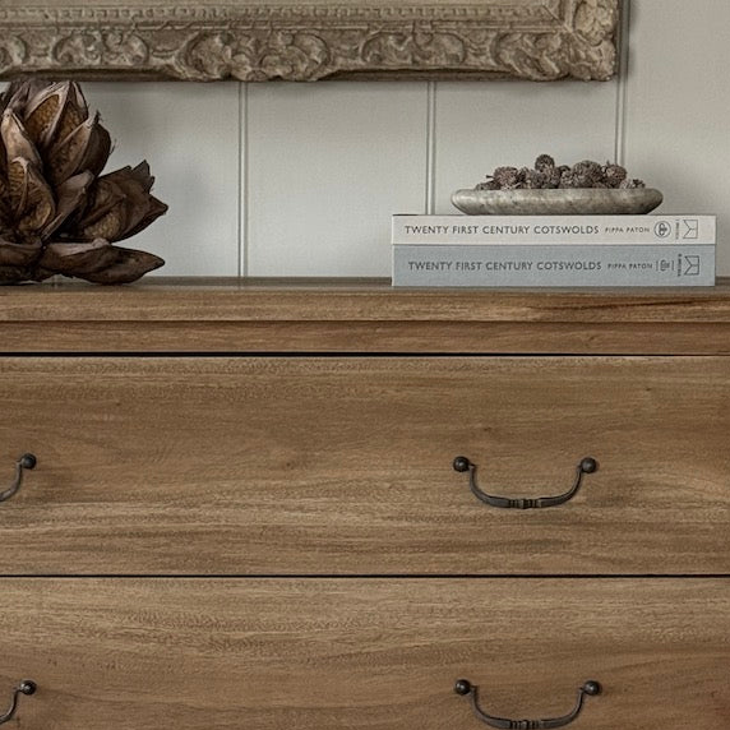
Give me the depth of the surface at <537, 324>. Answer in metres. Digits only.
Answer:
2.03
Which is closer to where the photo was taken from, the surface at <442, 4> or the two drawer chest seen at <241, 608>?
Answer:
two drawer chest seen at <241, 608>
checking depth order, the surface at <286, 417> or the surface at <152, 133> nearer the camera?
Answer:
surface at <286, 417>
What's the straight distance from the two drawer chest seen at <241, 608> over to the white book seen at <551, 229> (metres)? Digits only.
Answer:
0.43
